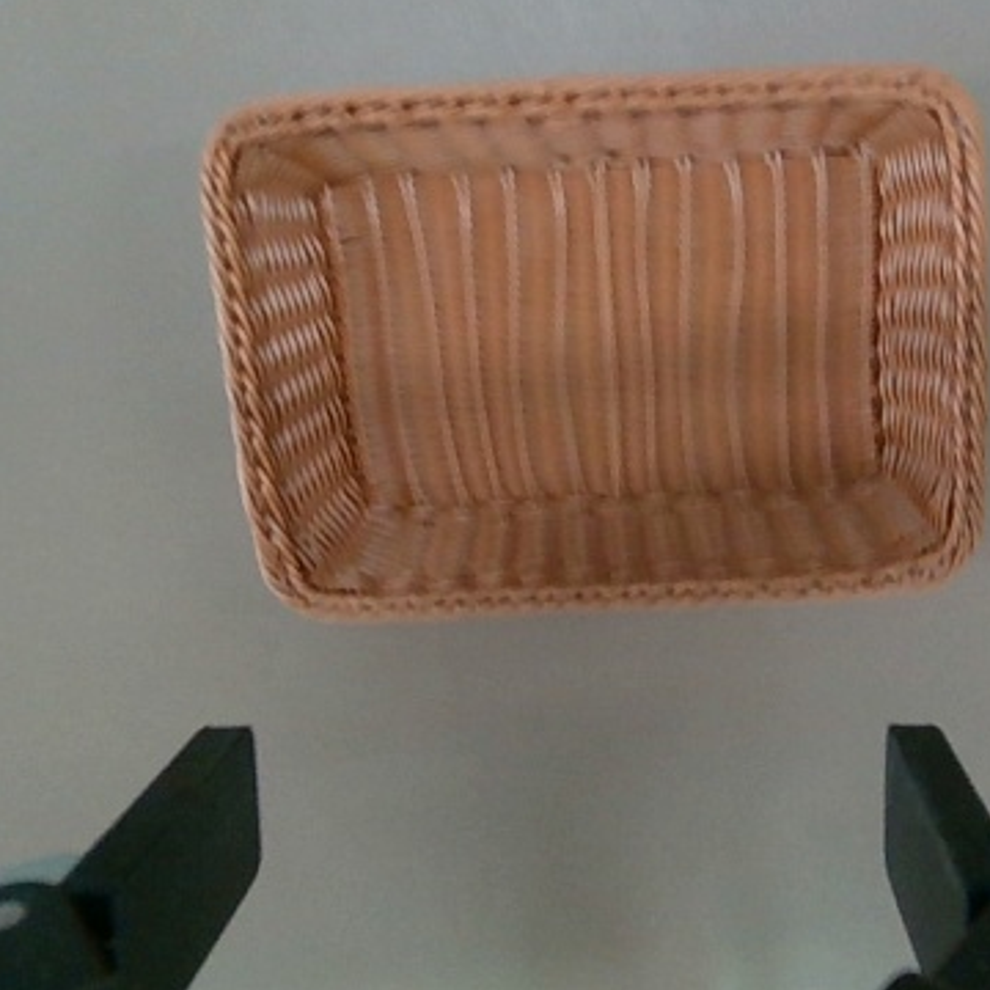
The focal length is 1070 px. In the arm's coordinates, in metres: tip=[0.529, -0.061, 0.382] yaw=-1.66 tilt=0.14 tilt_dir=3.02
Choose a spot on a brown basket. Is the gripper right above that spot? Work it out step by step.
Brown basket: at (573, 342)
Spot straight below the gripper: (623, 299)
Offset right in the picture: about -0.026 m
Offset up in the picture: about -0.021 m
Picture right, in the arm's axes = (cos(yaw), sin(yaw)) = (cos(-1.66), sin(-1.66)) = (-0.089, -0.996)
Picture up, in the arm's axes = (-sin(yaw), cos(yaw)) = (0.996, -0.089)
Move = offset right * picture right + offset up * picture up = -0.026 * (-0.089, -0.996) + (-0.021) * (0.996, -0.089) = (-0.019, 0.028) m
New position = tip + move = (0.529, -0.061) + (-0.019, 0.028) = (0.510, -0.033) m
Distance to move = sqrt((-0.019)^2 + 0.028^2) = 0.034 m
Lined up (within 0.02 m)? 0.034 >= 0.02, so no
